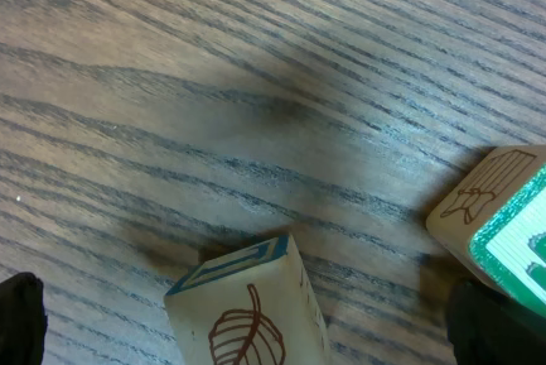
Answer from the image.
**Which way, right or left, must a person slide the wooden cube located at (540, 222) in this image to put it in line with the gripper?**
Left.

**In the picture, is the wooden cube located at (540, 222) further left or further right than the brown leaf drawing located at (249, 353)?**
Right.

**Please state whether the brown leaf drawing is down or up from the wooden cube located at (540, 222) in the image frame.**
Down.

